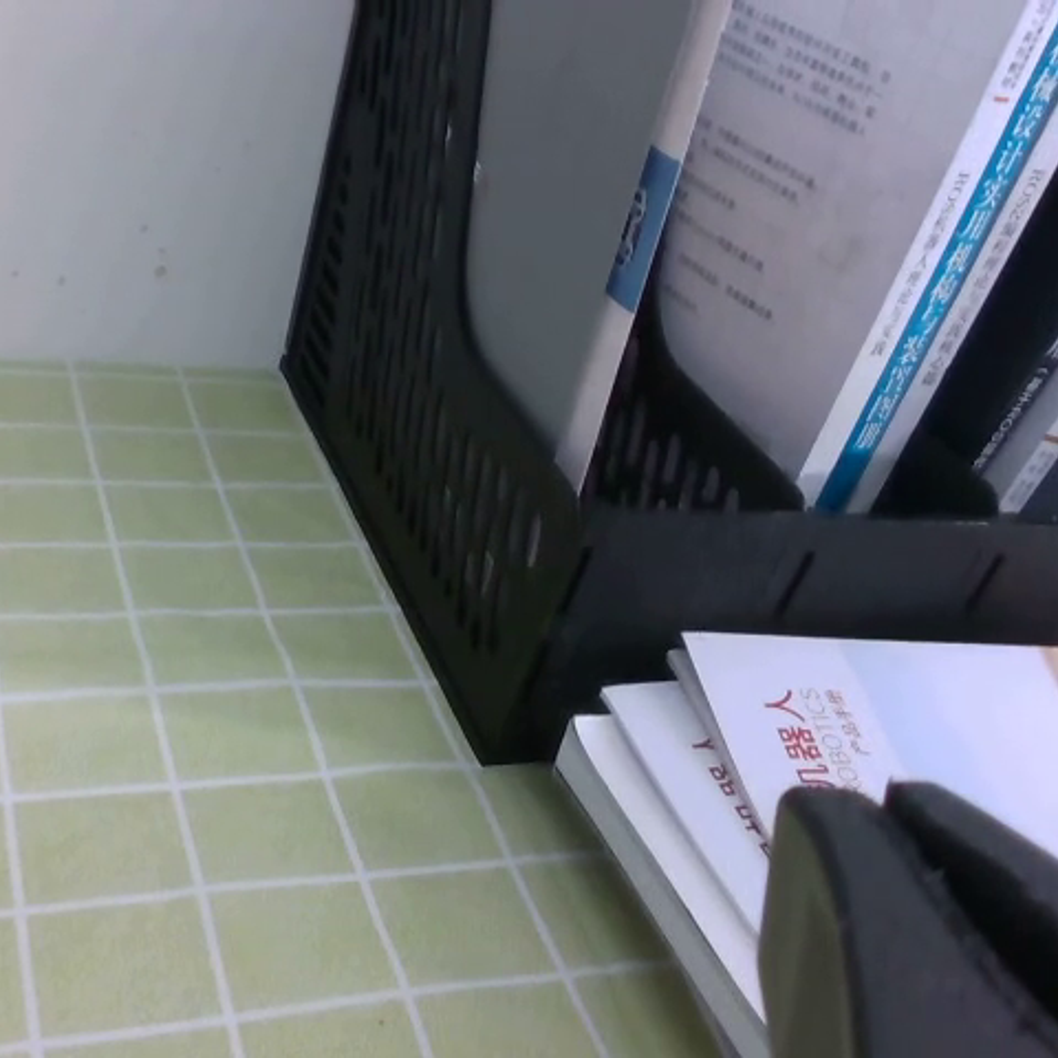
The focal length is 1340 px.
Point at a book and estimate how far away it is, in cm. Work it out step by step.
Position in the image: (693, 909)
Endpoints: (645, 904), (707, 866)
Apparent size = √((707 - 645)² + (904 - 866)²) = 73 px
True size ≈ 2.0 cm
Depth = focal length · true size / apparent size = 1340 · 2.0 / 73 = 36.7 cm
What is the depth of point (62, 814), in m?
0.392
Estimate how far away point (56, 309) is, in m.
0.597
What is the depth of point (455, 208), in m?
0.468
